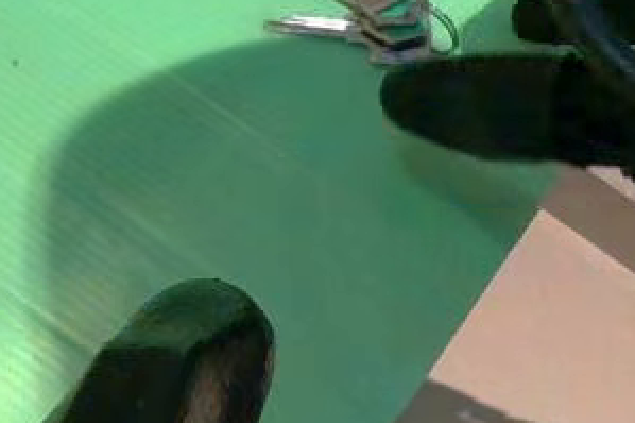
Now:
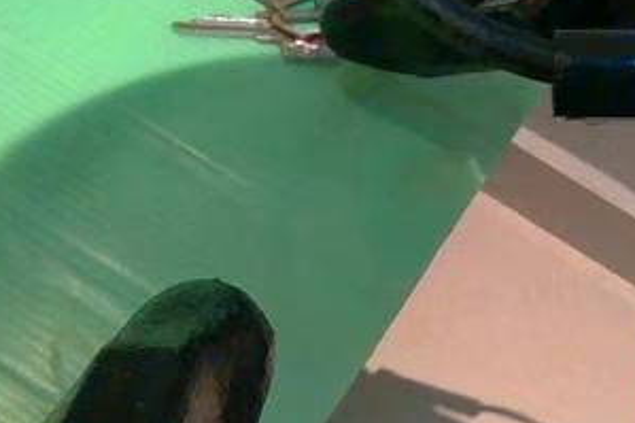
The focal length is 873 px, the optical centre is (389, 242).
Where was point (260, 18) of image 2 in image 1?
[348, 20]
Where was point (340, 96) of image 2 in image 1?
hidden
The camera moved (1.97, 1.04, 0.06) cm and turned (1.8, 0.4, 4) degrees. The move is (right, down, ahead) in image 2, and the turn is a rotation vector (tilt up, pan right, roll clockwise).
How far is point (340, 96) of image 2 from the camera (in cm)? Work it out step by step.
In image 1: hidden, so can't triangulate
Depth by eye ~ 25.9 cm
